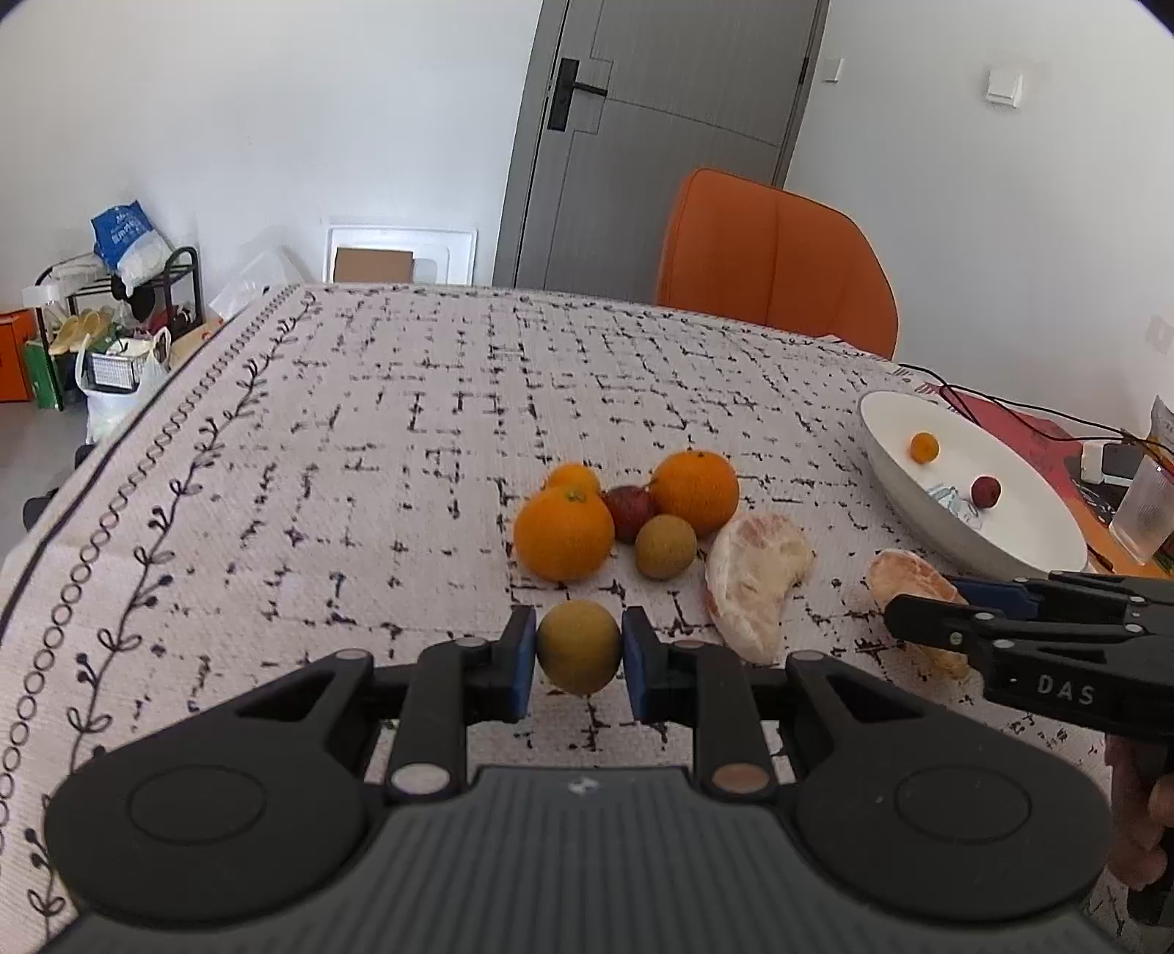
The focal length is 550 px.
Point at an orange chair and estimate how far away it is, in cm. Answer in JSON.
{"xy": [778, 265], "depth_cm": 80.9}
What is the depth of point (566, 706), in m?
0.171
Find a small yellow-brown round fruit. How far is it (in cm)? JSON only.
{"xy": [578, 646], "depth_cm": 12.8}
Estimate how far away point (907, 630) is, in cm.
18.8
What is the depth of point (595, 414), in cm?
31.7
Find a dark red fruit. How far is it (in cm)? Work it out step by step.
Pixel: (629, 511)
Endpoints: (623, 486), (638, 532)
Size in pixels = sqrt((638 - 623)^2 + (532 - 486)^2) = 48 px
Real size: about 2.1 cm
Distance from the camera = focal length * real size / size in pixels = 550 * 2.1 / 48 = 24.1 cm
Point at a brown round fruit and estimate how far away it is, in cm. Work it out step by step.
Pixel: (666, 547)
Endpoints: (662, 581), (669, 514)
Size in pixels = sqrt((669 - 662)^2 + (581 - 514)^2) = 67 px
Real size: about 2.8 cm
Distance from the camera = focal length * real size / size in pixels = 550 * 2.8 / 67 = 23.0 cm
